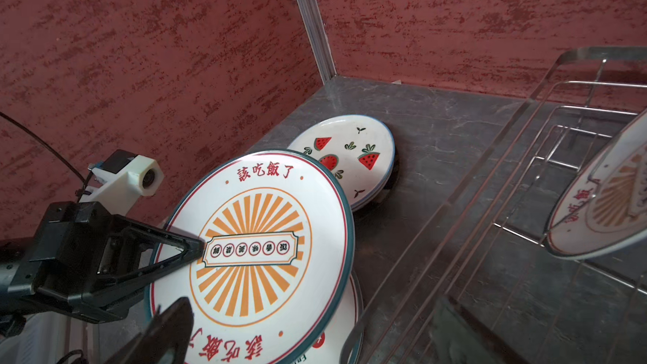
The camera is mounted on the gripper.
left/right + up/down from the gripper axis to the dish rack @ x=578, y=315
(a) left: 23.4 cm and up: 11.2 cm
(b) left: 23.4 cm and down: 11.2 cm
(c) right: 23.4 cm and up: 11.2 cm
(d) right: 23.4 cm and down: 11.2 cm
(d) right: 23.4 cm and down: 11.2 cm
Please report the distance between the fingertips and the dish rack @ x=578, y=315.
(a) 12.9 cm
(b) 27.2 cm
(b) 27.2 cm
